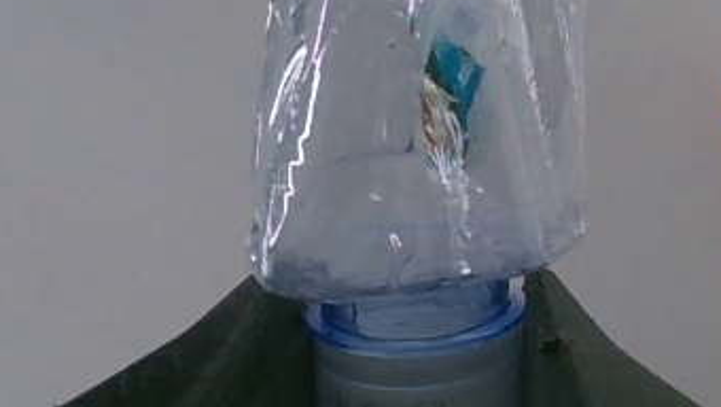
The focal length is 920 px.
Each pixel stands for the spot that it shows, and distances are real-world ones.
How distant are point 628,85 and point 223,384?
71.3 cm

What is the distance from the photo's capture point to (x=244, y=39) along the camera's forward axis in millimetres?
770

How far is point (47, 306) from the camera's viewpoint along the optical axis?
75.6cm

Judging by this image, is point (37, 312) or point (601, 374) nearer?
point (601, 374)

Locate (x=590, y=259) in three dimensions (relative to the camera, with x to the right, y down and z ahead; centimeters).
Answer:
(19.0, 4.6, 74.3)

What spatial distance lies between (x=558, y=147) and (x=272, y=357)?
1.66 inches

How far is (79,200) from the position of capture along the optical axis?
764 mm

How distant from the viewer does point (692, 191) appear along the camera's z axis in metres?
0.74

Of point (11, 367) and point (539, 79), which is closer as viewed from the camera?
point (539, 79)

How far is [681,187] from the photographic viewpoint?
741mm

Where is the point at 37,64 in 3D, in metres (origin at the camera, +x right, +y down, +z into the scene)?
(-0.263, -0.115, 0.779)

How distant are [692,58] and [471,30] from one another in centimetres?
70.8

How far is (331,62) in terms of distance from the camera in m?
0.10

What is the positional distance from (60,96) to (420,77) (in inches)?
28.32

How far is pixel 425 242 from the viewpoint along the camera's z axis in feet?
0.35

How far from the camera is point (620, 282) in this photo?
73.8 cm

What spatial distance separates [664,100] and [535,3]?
0.69 meters

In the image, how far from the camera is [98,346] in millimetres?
749

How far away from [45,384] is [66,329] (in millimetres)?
45

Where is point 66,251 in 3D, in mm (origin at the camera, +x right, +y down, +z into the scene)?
(-232, 38, 760)
